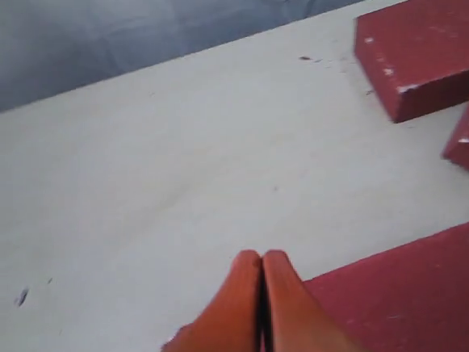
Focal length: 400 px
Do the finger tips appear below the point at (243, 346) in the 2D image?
no

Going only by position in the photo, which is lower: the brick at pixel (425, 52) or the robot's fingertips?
the robot's fingertips

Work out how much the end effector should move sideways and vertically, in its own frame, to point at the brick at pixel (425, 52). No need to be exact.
right by 0.16 metres, up by 0.05 metres

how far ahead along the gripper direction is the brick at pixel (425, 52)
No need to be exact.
0.31 metres

